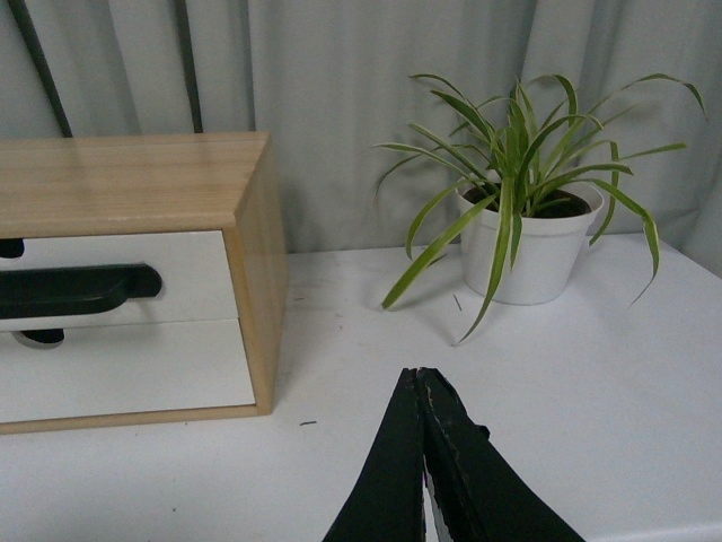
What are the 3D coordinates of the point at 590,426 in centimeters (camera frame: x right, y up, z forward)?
(22.4, -14.7, 43.7)

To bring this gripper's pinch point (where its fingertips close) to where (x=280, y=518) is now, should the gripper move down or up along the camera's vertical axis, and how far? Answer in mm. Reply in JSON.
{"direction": "down", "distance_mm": 173}

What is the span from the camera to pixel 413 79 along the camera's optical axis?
2.020 ft

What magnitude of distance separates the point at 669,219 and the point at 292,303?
0.637 meters

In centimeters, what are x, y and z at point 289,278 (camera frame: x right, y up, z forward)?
(-11.1, -0.3, 69.0)

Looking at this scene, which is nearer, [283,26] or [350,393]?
[350,393]

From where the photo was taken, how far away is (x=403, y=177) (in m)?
0.693

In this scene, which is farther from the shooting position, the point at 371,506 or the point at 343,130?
the point at 343,130

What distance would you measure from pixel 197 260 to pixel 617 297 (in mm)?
563

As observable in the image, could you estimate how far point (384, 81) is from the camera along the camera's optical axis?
61.4 cm

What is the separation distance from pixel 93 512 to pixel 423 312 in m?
0.416

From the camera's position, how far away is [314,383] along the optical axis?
19.44 inches

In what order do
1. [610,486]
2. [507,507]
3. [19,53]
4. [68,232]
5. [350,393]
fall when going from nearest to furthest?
[507,507] < [68,232] < [610,486] < [350,393] < [19,53]

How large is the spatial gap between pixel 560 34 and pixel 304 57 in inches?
13.19

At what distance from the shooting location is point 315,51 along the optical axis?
1.919 ft

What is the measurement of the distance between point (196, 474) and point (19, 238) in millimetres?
240

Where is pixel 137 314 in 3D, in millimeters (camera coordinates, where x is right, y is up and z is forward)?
(-186, -32, 371)

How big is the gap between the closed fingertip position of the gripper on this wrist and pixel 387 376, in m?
0.413

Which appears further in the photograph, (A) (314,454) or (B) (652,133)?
(B) (652,133)

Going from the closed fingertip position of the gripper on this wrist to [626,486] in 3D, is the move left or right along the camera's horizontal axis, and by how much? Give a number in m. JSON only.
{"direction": "right", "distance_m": 0.219}

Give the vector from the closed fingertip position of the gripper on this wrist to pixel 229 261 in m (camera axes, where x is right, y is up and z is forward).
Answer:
(-0.111, 0.034, 0.252)

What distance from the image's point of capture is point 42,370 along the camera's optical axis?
1.300 feet

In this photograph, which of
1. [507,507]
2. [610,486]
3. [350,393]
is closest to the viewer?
[507,507]

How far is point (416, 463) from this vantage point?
71mm

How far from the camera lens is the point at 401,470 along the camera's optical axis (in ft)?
0.226

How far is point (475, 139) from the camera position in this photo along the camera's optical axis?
2.179 ft

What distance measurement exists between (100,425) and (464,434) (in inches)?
18.52
